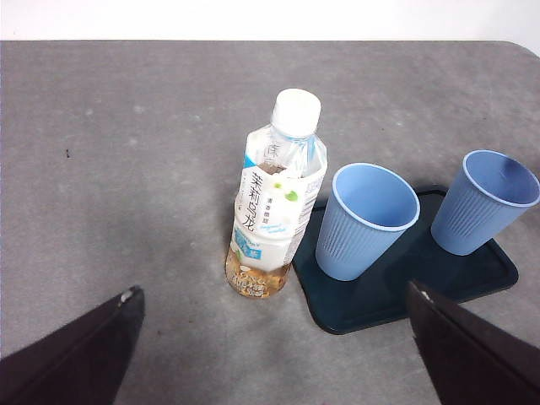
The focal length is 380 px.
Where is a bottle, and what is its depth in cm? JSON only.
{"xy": [283, 170], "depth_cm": 26.0}
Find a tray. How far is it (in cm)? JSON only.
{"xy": [343, 307], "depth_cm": 38.5}
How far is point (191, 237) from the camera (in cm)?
41.1
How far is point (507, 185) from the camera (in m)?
0.431
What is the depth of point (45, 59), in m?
0.557
